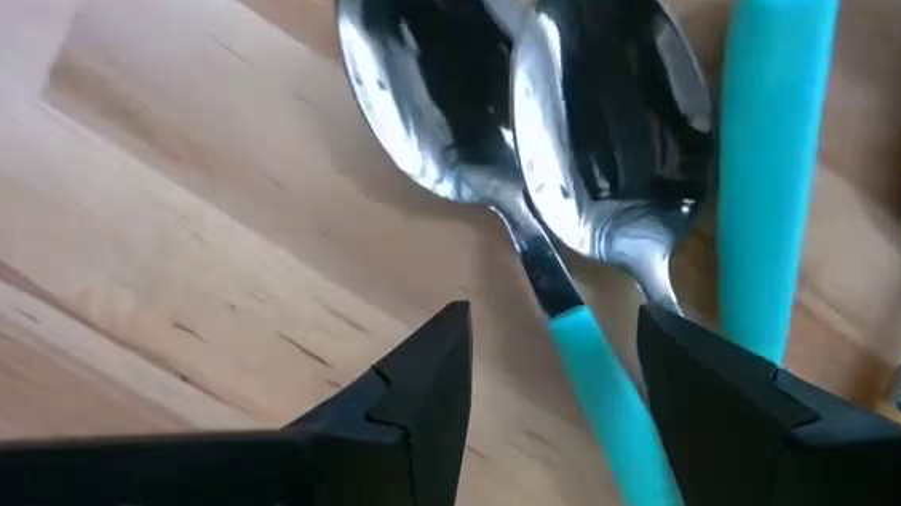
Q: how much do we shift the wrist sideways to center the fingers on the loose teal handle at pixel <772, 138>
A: Right: 3.6 cm.
